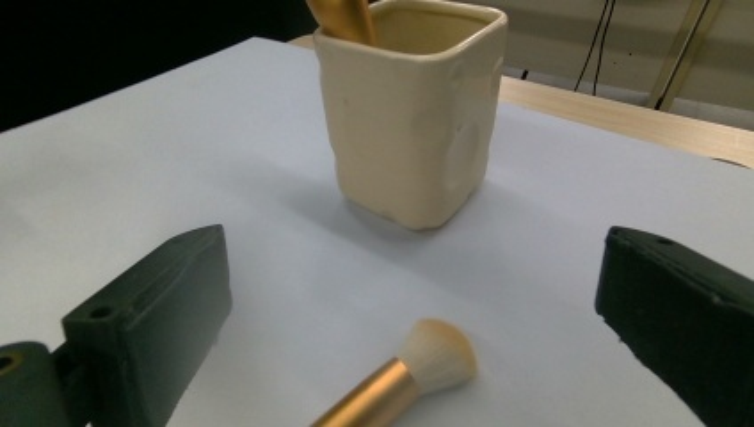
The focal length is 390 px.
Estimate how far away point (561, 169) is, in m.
0.28
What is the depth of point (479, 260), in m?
0.22
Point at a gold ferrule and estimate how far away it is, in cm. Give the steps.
Position in the image: (352, 24)
Edges: (317, 23), (370, 23)
Size in pixels = 370 - 317 = 53 px
Actual size ≈ 2.6 cm
Depth = focal length * actual size / size in pixels = 390 * 2.6 / 53 = 19.1 cm
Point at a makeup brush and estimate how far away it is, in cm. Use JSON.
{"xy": [433, 365], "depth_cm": 15.8}
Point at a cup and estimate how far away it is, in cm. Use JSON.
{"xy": [409, 88], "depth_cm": 16.9}
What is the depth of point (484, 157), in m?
0.24
